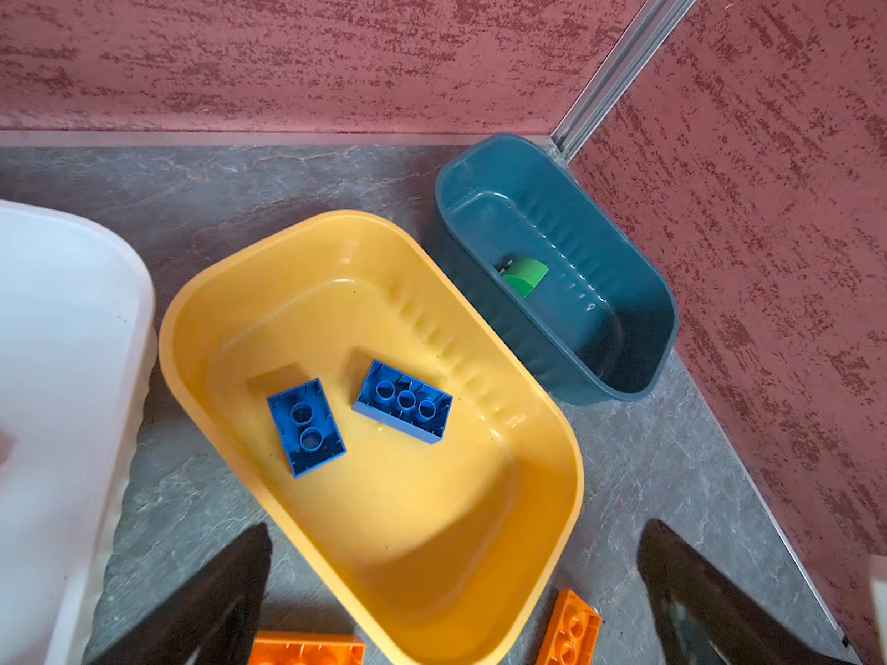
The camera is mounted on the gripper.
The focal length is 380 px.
Were the blue brick at (x=397, y=400) and the yellow tub at (x=431, y=532) placed side by side, the wider one would be the yellow tub.
Vertical direction in the photo, the yellow tub at (x=431, y=532) to the blue brick at (x=397, y=400): up.
